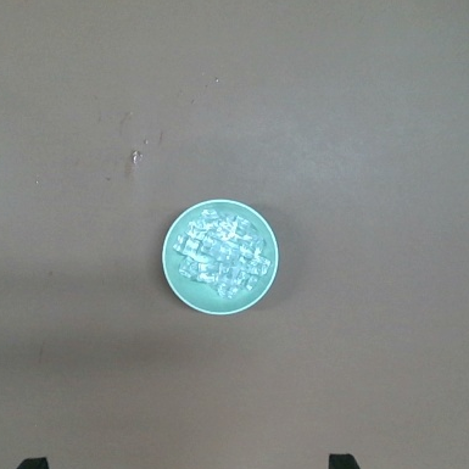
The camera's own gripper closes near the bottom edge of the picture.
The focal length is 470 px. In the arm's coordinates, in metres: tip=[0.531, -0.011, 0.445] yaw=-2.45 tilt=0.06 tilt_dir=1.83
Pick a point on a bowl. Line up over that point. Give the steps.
Bowl: pixel (197, 295)
Spot straight below the gripper: (216, 282)
Gap right in the image ≈ -0.023 m
Gap up in the image ≈ -0.015 m
Image right, in the arm's axes = (cos(yaw), sin(yaw)) = (cos(-2.45), sin(-2.45)) = (-0.770, -0.638)
Image up, in the arm's axes = (-sin(yaw), cos(yaw)) = (0.638, -0.770)
Move = gap right × image right + gap up × image up = -0.023 × (-0.770, -0.638) + (-0.015) × (0.638, -0.770) = (0.008, 0.026) m
New position = tip + move = (0.531, -0.011) + (0.008, 0.026) = (0.539, 0.015) m
Length of the move = √(0.008² + 0.026²) = 0.027 m
Lined up before the move (within 0.02 m)? 0.027 ≥ 0.02, so no
